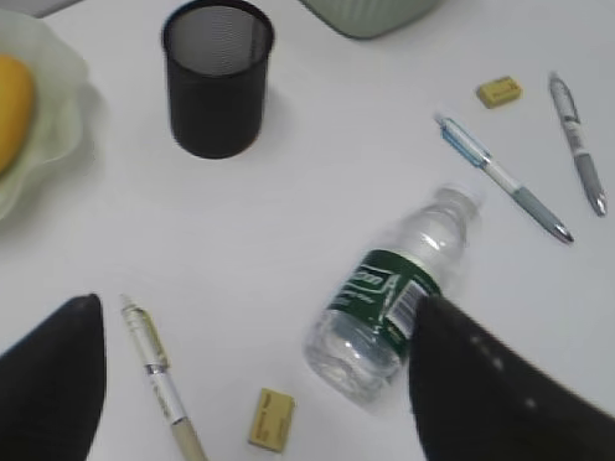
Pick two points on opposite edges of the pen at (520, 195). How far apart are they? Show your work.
True span: about 14.2 cm
Edge pixels: (435, 115), (570, 242)
Span in pixels = sqrt((570 - 435)^2 + (242 - 115)^2) = 185 px
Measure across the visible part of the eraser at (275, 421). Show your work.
True span: about 2.1 cm
Edge pixels: (256, 416), (289, 425)
Span in pixels = sqrt((289 - 256)^2 + (425 - 416)^2) = 34 px
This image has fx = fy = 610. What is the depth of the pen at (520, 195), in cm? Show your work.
Depth = focal length * true span / span in pixels = 610 * 14.2 / 185 = 46.8 cm
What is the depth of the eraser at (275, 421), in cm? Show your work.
Depth = focal length * true span / span in pixels = 610 * 2.1 / 34 = 37.7 cm
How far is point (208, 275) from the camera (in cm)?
43.8
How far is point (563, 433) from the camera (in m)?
0.073
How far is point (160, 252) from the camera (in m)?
0.446
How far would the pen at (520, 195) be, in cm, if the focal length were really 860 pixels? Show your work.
Depth = focal length * true span / span in pixels = 860 * 14.2 / 185 = 66.0 cm
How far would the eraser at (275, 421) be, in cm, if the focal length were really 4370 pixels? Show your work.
Depth = focal length * true span / span in pixels = 4370 * 2.1 / 34 = 269.9 cm
